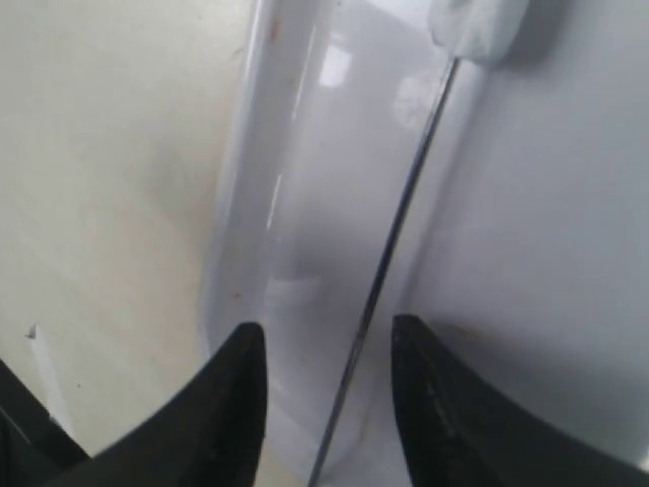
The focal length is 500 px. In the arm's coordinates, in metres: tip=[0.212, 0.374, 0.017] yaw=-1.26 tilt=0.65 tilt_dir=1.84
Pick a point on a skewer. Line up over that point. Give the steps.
Skewer: at (386, 254)
Where the gripper would land: (380, 323)
Error right in the picture ≈ 0.000 m
Error up in the picture ≈ 0.020 m
Picture right, in the arm's axes = (cos(yaw), sin(yaw)) = (cos(-1.26), sin(-1.26)) = (0.306, -0.952)
Picture up, in the arm's axes = (-sin(yaw), cos(yaw)) = (0.952, 0.306)
Move = error right · picture right + error up · picture up = 0.000 · (0.306, -0.952) + 0.020 · (0.952, 0.306) = (0.019, 0.006) m
Target = tip + move = (0.212, 0.374) + (0.019, 0.006) = (0.231, 0.380) m
Length of the move = √(0.019² + 0.006²) = 0.01992 m
Lined up before the move (within 0.02 m)? 0.01992 < 0.02, so yes
